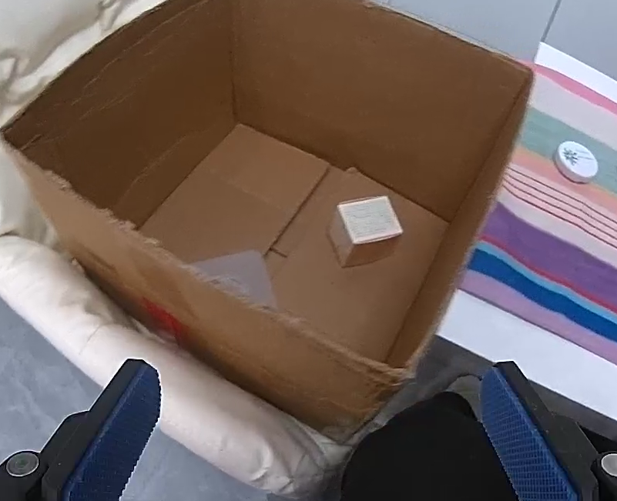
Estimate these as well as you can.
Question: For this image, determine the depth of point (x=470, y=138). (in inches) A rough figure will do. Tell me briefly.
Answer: I'd say 16 inches.

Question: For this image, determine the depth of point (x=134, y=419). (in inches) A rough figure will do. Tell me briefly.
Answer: I'd say 4 inches.

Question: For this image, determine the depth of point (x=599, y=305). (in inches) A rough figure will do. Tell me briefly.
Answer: I'd say 17 inches.

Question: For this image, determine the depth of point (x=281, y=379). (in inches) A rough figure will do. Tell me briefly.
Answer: I'd say 12 inches.

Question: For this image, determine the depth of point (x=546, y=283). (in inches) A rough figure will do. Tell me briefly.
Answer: I'd say 17 inches.

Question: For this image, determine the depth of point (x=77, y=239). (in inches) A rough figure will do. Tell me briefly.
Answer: I'd say 13 inches.

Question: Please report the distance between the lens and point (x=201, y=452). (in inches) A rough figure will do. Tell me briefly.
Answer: It's 11 inches away.

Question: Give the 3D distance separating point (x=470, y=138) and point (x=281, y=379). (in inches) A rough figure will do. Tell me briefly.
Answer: That's roughly 11 inches.

